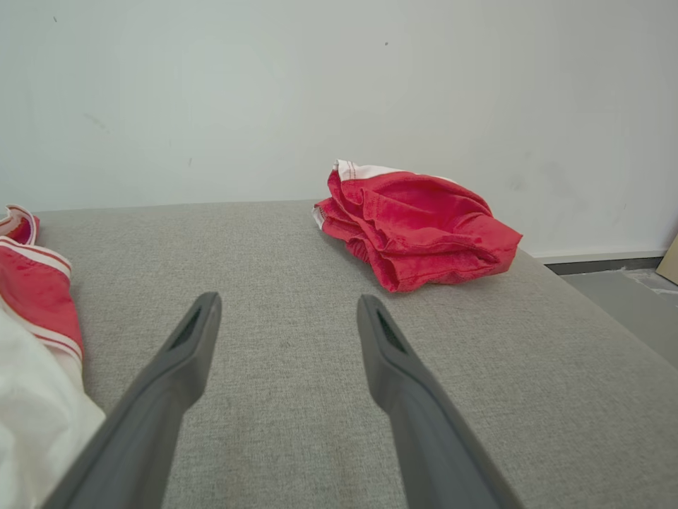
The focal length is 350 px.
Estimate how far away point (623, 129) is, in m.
0.785
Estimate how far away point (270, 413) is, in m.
0.196
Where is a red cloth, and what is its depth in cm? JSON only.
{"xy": [376, 207], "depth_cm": 32.3}
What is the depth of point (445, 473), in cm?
6.0
